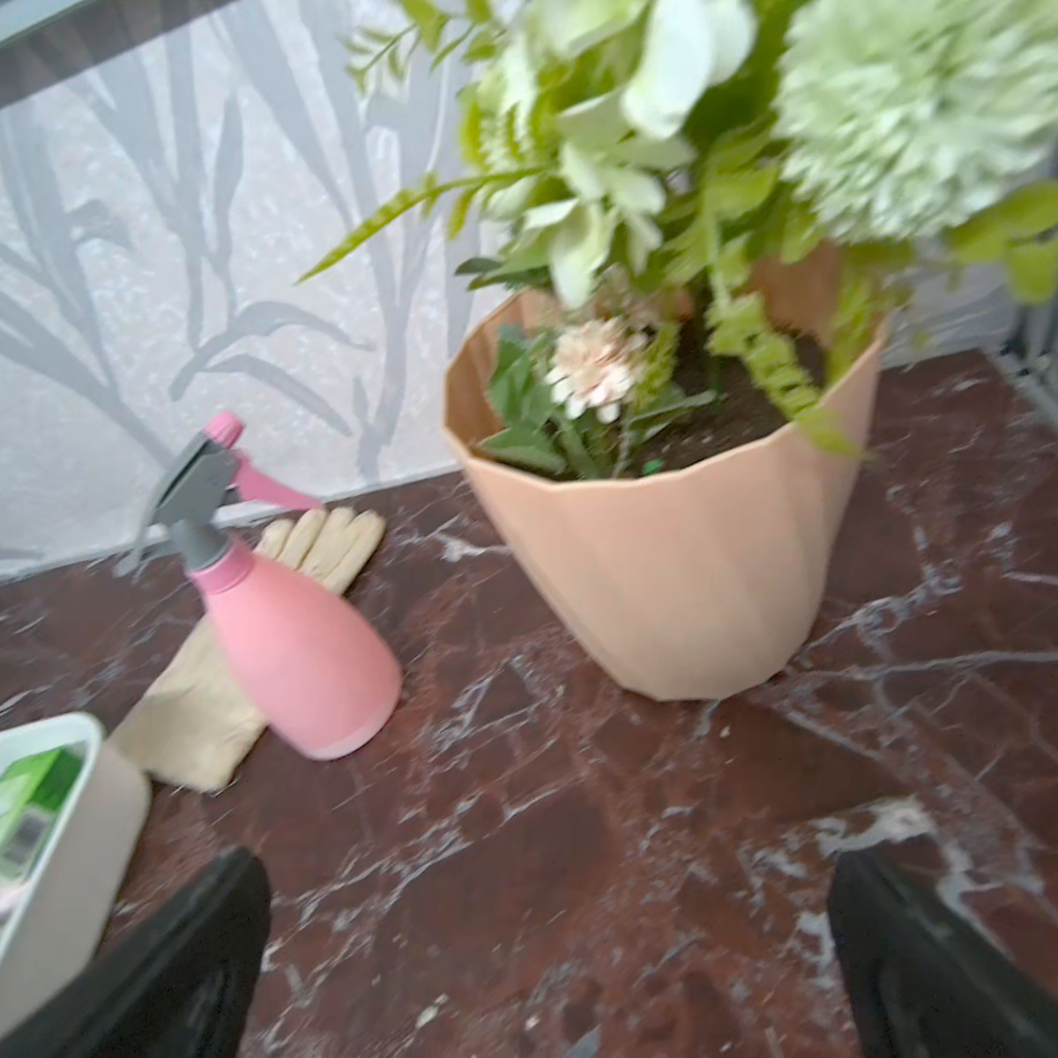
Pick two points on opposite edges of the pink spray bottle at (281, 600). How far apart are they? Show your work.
Real span ≈ 19.0 cm
Edges: (164, 479), (391, 713)
Apparent span = sqrt((391 - 164)^2 + (713 - 479)^2) = 326 px
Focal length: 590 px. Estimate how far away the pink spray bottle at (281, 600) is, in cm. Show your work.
Distance from the camera = focal length * real span / apparent span = 590 * 19.0 / 326 = 34.4 cm
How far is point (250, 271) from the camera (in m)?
0.501
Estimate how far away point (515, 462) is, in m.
0.276
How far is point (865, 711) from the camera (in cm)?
31.6
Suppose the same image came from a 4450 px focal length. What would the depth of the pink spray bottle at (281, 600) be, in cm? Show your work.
Distance from the camera = focal length * real span / apparent span = 4450 * 19.0 / 326 = 259.4 cm
